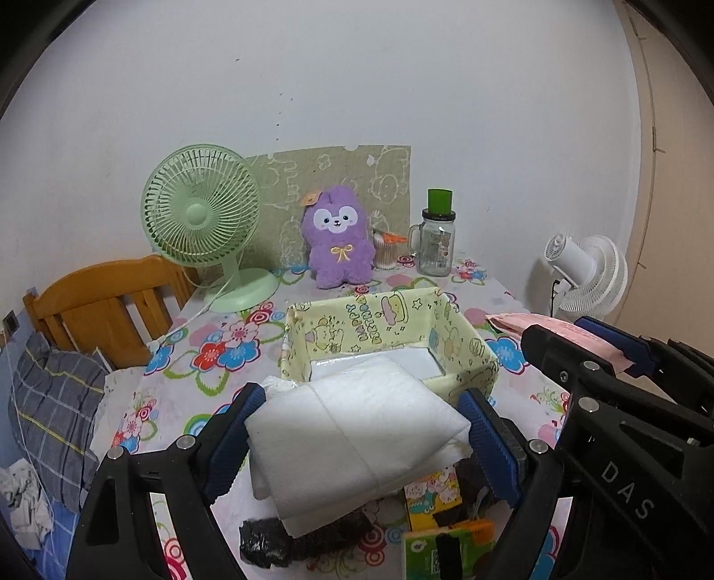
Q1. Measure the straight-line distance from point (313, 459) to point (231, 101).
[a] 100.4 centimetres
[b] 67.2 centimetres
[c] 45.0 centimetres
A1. b

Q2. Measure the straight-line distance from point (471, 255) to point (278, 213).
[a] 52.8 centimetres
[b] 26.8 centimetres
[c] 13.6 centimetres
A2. a

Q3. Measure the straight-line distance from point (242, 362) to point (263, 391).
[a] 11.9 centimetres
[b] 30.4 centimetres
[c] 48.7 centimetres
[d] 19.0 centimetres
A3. b

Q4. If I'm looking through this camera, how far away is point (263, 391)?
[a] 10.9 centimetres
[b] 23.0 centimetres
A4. a

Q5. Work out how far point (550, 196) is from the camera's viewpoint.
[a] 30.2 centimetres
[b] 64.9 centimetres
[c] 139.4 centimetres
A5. b

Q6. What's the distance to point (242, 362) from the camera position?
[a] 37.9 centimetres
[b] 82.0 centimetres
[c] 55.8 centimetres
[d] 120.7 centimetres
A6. a

